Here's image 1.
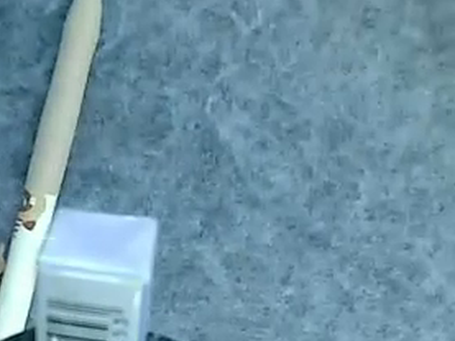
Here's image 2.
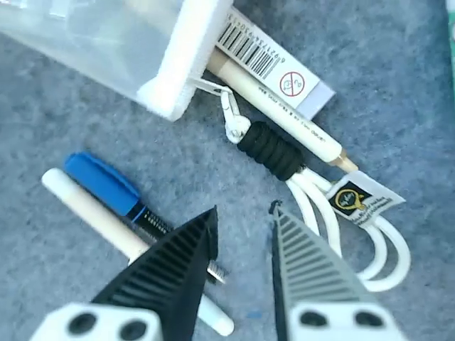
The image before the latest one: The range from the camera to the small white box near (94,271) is 10.1 cm.
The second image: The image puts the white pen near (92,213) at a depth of 17.0 cm.
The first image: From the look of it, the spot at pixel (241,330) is 24.1 cm from the camera.
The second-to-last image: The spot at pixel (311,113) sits 24.3 cm from the camera.
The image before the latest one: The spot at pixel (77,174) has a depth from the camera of 23.4 cm.
